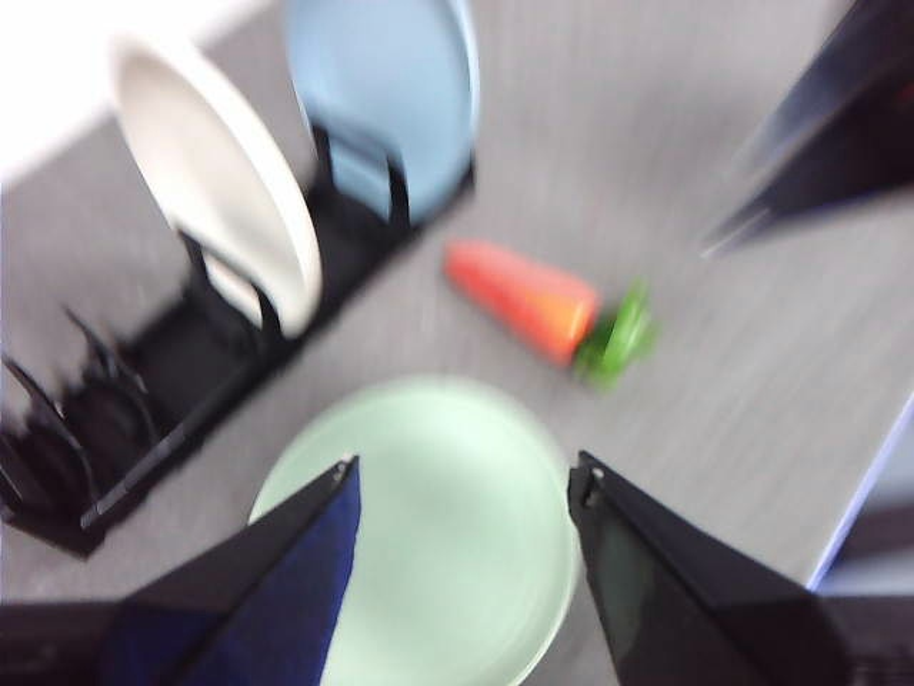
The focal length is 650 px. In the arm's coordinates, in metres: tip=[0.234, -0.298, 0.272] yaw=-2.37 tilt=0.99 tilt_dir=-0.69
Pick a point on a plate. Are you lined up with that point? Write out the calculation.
Plate: pixel (464, 572)
Spot straight below the gripper: (557, 682)
Error right in the picture ≈ -0.049 m
Error up in the picture ≈ 0.059 m
Picture right, in the arm's axes = (cos(yaw), sin(yaw)) = (cos(-2.37), sin(-2.37)) = (-0.717, -0.697)
Picture up, in the arm's axes = (-sin(yaw), cos(yaw)) = (0.697, -0.717)
Move = error right * picture right + error up * picture up = -0.049 * (-0.717, -0.697) + 0.059 * (0.697, -0.717) = (0.076, -0.008) m
New position = tip + move = (0.234, -0.298) + (0.076, -0.008) = (0.310, -0.306) m
Length of the move = sqrt(0.076^2 + (-0.008)^2) = 0.076 m
Lined up (within 0.02 m)? 0.076 >= 0.02, so no
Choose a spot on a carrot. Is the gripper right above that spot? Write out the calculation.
Carrot: pixel (544, 303)
Spot straight below the gripper: (557, 682)
Error right in the picture ≈ 0.015 m (as if seen from straight overhead; perspective puts the point's pixel left of the landing spot)
Error up in the picture ≈ 0.229 m
Picture right, in the arm's axes = (cos(yaw), sin(yaw)) = (cos(-2.37), sin(-2.37)) = (-0.717, -0.697)
Picture up, in the arm's axes = (-sin(yaw), cos(yaw)) = (0.697, -0.717)
Move = error right * picture right + error up * picture up = 0.015 * (-0.717, -0.697) + 0.229 * (0.697, -0.717) = (0.149, -0.175) m
New position = tip + move = (0.234, -0.298) + (0.149, -0.175) = (0.383, -0.473) m
Length of the move = sqrt(0.149^2 + (-0.175)^2) = 0.230 m
Lined up (within 0.02 m)? 0.230 >= 0.02, so no
